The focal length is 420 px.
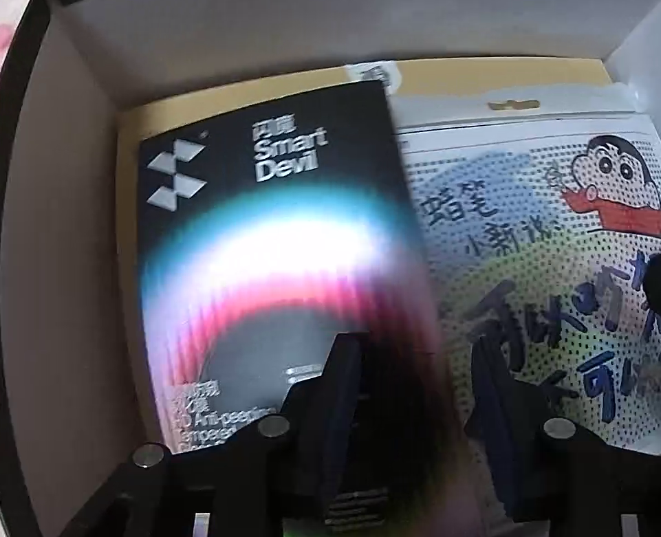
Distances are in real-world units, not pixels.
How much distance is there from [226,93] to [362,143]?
78 millimetres

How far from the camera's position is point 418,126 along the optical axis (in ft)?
0.54

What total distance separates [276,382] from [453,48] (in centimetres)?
17.6

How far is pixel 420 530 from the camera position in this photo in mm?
121

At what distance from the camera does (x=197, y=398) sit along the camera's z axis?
136 mm

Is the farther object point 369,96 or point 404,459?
point 369,96

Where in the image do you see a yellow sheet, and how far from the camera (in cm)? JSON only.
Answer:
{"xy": [483, 71], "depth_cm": 18.8}

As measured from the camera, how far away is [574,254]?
152mm

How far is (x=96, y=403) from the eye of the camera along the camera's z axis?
0.14 meters

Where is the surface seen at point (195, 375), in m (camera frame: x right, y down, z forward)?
(-0.047, 0.036, 0.137)

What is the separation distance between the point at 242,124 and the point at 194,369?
0.09m

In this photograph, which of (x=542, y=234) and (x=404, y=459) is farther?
(x=542, y=234)

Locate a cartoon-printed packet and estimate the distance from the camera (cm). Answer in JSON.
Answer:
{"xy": [551, 260], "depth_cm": 15.2}

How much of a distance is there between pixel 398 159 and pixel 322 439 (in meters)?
0.10

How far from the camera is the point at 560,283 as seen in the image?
0.15 metres

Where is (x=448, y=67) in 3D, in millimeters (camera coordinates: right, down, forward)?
(56, -100, 188)

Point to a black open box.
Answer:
(36, 81)

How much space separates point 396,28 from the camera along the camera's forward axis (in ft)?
0.56

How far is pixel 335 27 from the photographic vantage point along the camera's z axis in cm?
16.4

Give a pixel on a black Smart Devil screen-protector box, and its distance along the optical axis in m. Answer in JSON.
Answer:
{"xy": [269, 232], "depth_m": 0.143}

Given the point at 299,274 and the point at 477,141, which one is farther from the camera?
the point at 477,141
